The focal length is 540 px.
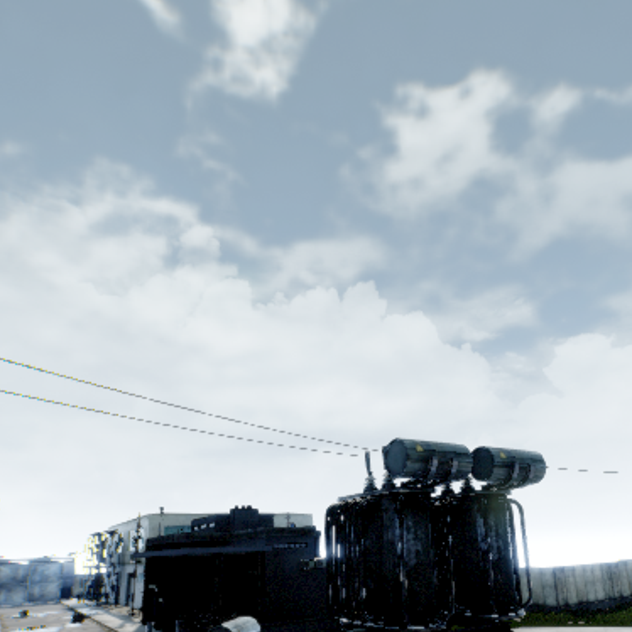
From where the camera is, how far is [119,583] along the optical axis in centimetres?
6876

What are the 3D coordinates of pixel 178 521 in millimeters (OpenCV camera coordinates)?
(-14957, 23606, 58608)

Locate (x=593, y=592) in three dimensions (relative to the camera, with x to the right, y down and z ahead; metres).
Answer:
(22.52, 22.76, 38.29)

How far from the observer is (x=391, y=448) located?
10.7 metres

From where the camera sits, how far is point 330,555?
1141cm

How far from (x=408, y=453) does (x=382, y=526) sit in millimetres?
1956

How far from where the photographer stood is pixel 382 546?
1069 centimetres

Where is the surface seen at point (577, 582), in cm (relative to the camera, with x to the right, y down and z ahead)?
(2076, 2154, 3785)

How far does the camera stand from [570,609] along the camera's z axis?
119 ft

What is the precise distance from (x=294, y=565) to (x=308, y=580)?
1497mm

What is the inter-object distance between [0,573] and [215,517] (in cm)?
5513

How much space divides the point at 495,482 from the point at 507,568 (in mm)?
2016

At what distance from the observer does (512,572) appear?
11.3 m

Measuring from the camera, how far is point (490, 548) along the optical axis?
37.1ft

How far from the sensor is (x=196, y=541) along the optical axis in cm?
4049

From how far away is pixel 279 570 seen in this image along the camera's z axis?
34731 mm

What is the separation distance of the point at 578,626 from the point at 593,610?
6.78 metres

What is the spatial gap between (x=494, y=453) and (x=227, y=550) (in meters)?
26.6
